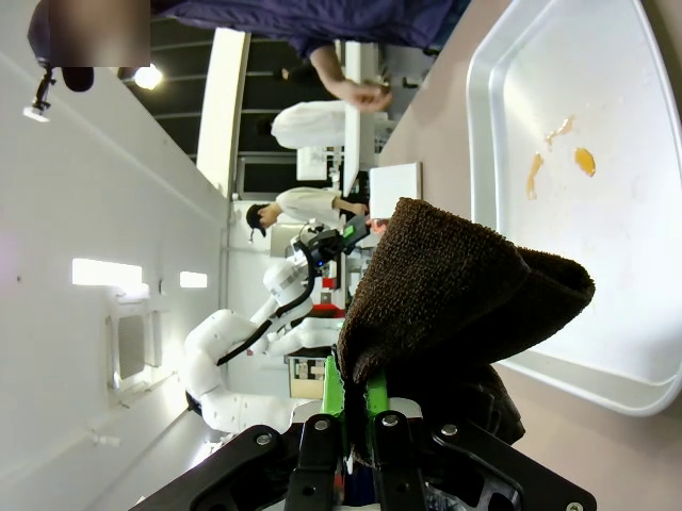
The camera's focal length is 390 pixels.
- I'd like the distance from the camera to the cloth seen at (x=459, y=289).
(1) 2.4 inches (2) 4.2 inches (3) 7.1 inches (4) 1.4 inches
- 2
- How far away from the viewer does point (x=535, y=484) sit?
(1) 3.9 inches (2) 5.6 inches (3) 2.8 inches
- 3
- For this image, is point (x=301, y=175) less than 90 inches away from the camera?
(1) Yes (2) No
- 2
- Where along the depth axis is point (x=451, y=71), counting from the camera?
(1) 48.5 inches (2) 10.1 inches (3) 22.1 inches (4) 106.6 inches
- 3
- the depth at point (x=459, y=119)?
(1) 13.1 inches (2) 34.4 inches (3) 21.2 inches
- 3
